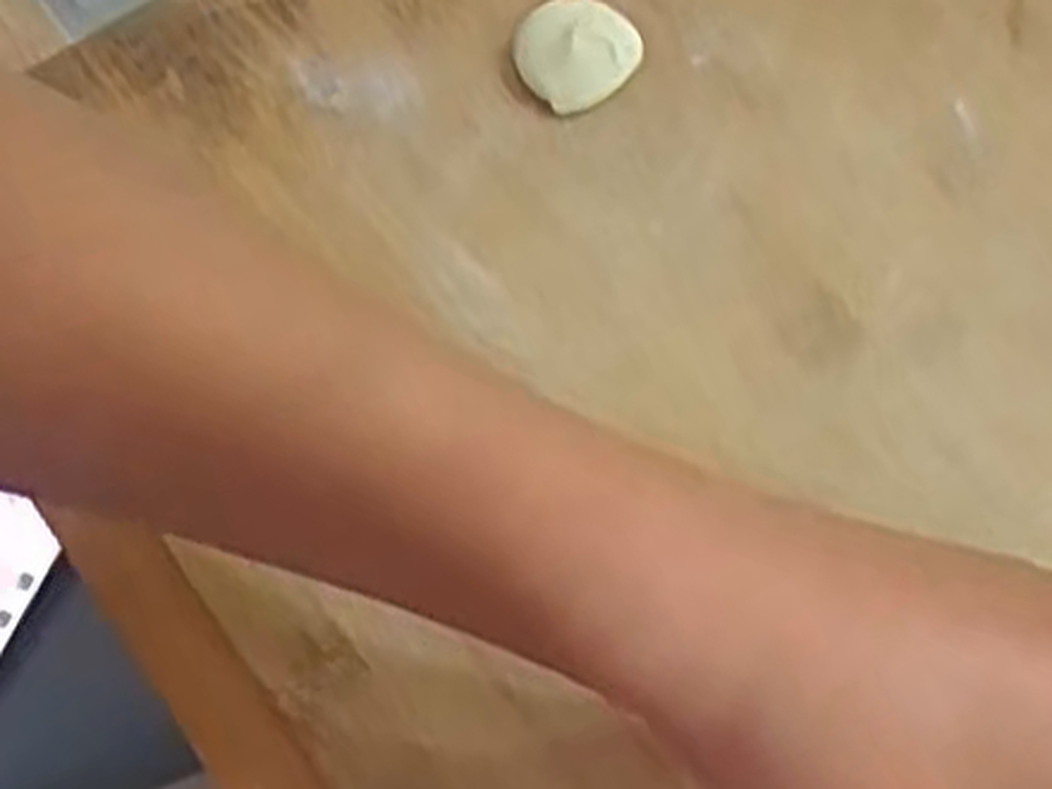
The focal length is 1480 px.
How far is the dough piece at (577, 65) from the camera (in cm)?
41.5
